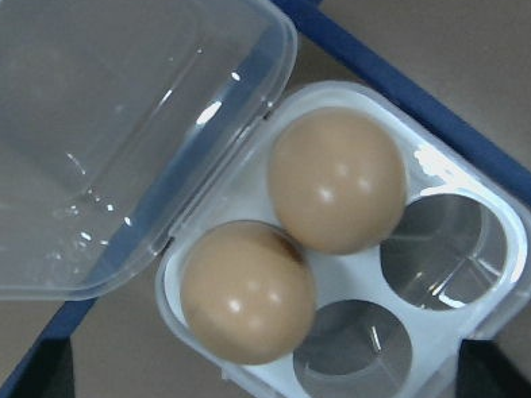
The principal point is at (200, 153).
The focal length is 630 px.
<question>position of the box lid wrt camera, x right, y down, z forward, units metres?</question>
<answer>(-0.039, -0.033, 0.225)</answer>
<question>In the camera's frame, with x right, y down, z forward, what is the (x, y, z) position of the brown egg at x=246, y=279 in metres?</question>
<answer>(0.013, 0.036, 0.178)</answer>
